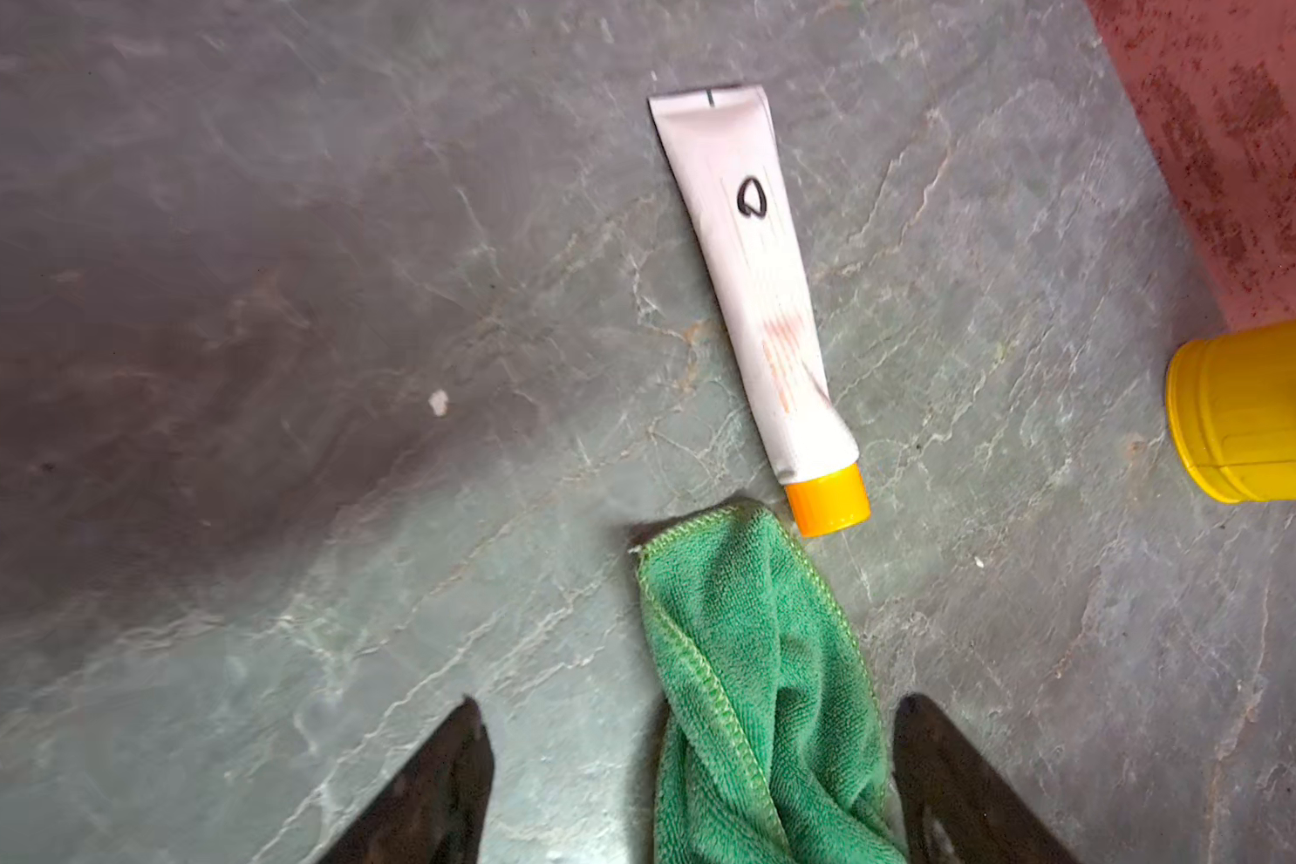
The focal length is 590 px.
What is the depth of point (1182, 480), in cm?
33.1
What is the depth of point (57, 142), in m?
0.16
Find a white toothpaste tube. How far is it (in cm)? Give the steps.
Pixel: (712, 125)
Edges: (704, 91), (849, 526)
Size in pixels = √((849 − 704)² + (526 − 91)²) = 459 px
Real size ≈ 17.2 cm
Distance from the camera = focal length × real size / size in pixels = 590 × 17.2 / 459 = 22.1 cm
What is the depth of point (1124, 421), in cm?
32.1
